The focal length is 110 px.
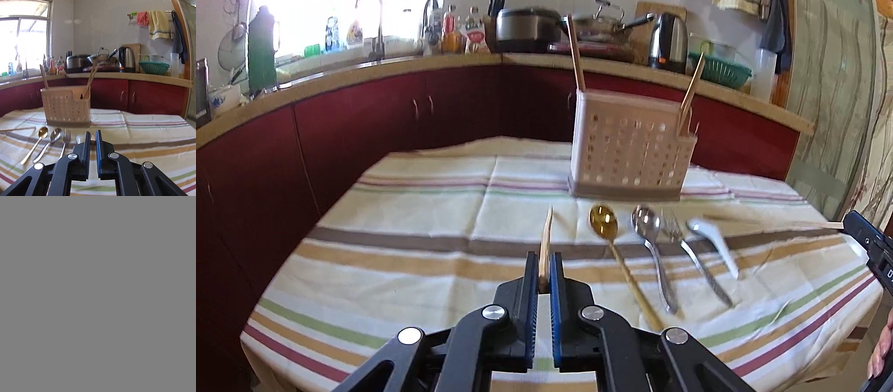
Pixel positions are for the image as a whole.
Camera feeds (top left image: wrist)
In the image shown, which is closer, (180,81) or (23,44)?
(180,81)

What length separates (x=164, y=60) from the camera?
974 millimetres

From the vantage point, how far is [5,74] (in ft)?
3.453

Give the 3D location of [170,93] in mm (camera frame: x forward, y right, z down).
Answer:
(548, 429, -38)

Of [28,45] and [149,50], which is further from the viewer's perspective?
[28,45]

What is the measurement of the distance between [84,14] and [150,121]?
1.975m

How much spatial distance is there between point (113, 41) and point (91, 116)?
120.4cm

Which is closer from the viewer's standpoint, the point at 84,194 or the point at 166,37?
the point at 84,194

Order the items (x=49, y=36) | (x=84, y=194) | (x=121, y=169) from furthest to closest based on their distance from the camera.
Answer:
(x=49, y=36), (x=84, y=194), (x=121, y=169)

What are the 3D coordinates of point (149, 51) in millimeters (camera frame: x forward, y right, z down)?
(1060, 575, -538)

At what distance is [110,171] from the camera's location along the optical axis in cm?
6.3

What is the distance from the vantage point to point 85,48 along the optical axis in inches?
66.26

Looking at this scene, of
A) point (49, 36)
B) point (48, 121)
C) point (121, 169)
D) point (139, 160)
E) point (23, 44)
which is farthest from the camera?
point (49, 36)

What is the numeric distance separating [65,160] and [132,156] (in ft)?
0.761

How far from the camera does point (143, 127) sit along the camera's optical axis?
0.388 metres

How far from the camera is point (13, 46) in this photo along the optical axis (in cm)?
112.6

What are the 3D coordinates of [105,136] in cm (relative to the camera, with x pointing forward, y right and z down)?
(33.9, 2.4, 12.4)

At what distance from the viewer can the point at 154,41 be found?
991mm

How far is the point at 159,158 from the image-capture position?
0.222m

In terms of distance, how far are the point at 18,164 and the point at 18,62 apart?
150.6 centimetres

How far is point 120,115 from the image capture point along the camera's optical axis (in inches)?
19.67

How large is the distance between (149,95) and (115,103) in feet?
0.852

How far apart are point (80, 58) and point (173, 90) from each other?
3.366ft
